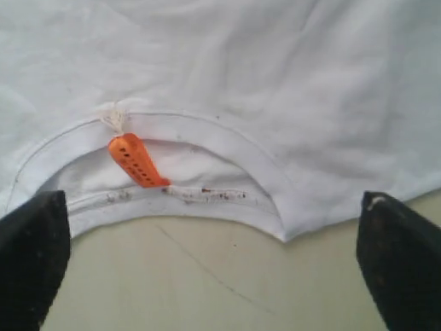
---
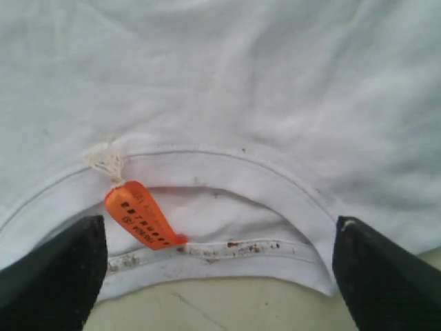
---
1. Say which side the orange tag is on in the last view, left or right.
left
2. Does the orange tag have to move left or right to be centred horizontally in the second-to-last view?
right
